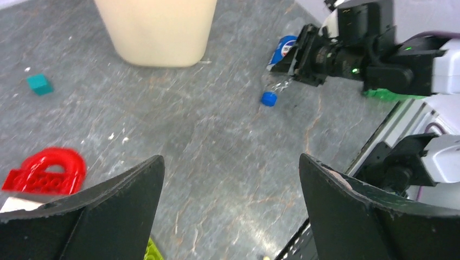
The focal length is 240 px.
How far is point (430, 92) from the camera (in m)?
0.292
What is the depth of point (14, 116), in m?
0.393
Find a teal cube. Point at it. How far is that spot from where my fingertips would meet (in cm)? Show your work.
Where the fingertips would meet: pixel (230, 160), depth ≈ 14.9 cm
Teal cube: pixel (39, 83), depth ≈ 39.7 cm
Ahead = object depth − fingertip depth = 39.7 − 14.9 = 24.8 cm
Right of the fingertips ≈ -33.0 cm
Down from the fingertips ≈ -9.9 cm
Straight-line distance = √(ahead² + right² + down²) = √(24.8² + (-33.0)² + (-9.9)²) = 42.5 cm
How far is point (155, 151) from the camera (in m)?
0.422
